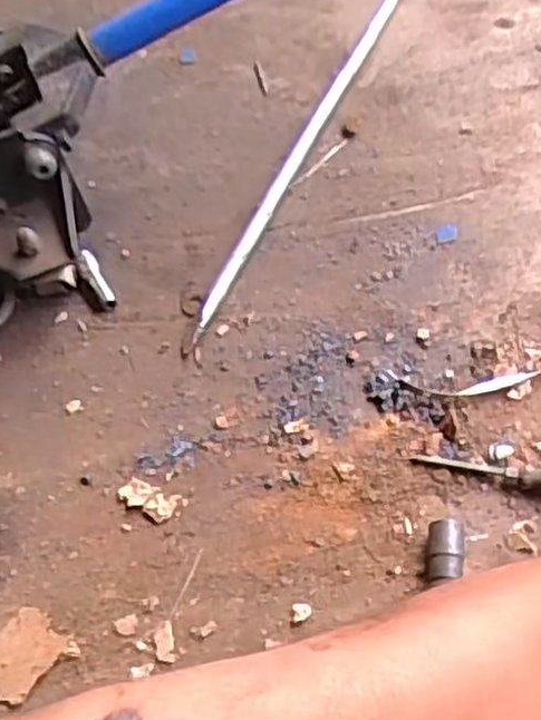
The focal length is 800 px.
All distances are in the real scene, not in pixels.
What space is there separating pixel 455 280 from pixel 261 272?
0.636 feet

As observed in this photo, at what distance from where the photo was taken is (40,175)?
0.79m

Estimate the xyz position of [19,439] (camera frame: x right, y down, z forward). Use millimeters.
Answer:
(-233, 77, 772)

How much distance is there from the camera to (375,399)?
29.00 inches

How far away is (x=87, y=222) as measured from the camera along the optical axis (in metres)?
0.87

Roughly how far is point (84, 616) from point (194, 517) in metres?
0.12

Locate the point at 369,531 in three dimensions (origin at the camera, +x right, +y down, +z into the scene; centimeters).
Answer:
(8.5, 14.6, 66.9)

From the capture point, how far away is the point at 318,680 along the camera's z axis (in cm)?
23.3

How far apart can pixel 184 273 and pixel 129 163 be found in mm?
168

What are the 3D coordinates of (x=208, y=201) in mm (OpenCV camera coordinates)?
(-64, -165, 893)

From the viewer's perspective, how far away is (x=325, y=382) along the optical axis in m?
0.76

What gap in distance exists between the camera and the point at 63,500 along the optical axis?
2.389ft

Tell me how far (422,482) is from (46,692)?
35.3 cm

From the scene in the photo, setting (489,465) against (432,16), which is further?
(432,16)

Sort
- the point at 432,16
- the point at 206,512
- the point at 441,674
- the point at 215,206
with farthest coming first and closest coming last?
the point at 432,16, the point at 215,206, the point at 206,512, the point at 441,674

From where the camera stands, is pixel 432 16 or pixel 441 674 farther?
pixel 432 16

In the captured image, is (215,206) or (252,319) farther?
(215,206)

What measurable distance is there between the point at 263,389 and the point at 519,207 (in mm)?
330

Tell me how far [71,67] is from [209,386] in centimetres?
31.8

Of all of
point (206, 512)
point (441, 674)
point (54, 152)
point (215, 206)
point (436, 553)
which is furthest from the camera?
point (215, 206)

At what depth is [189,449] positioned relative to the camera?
2.415ft

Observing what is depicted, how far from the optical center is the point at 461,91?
0.93 meters

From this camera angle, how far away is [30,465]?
2.469 feet
